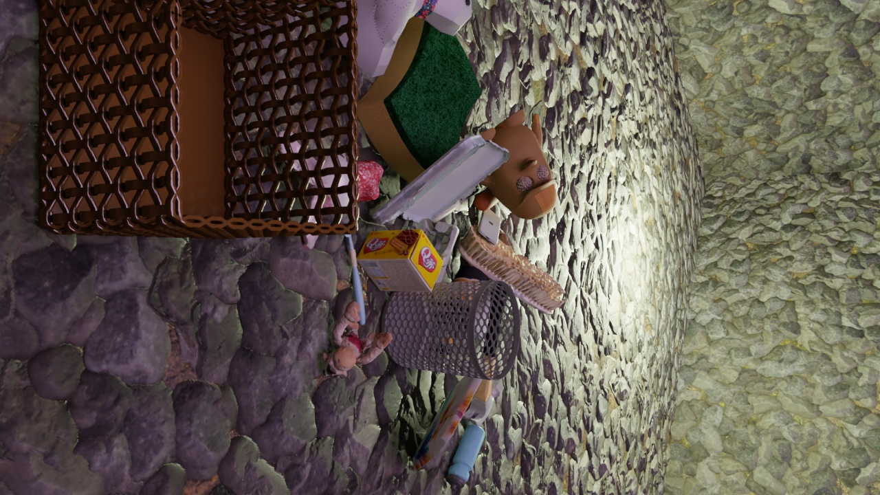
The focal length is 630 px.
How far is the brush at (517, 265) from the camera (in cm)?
127.0
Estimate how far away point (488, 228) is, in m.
1.263
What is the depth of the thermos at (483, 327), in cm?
126.4
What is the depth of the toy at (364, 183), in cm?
88.6
